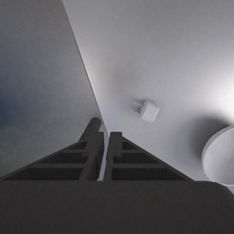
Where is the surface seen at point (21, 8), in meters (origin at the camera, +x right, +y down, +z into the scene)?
(-0.567, -0.651, 0.883)

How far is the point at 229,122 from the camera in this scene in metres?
0.235

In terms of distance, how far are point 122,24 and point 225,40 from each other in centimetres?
14.5

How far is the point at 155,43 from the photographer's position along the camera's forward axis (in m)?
0.199

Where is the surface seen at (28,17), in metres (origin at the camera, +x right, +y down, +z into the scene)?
(-0.537, -0.604, 0.898)

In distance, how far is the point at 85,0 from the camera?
0.186 metres

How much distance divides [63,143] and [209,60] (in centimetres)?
117.4

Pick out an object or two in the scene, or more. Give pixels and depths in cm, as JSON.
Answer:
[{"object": "plug", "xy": [147, 111], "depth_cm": 21.1}]

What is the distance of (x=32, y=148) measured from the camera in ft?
3.978

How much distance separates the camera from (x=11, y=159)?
1.259 meters

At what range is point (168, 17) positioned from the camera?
0.188 metres

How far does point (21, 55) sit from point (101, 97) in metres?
1.028

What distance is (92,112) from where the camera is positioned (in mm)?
1090

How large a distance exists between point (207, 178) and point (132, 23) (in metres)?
0.307

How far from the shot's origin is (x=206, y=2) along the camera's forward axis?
18.1cm
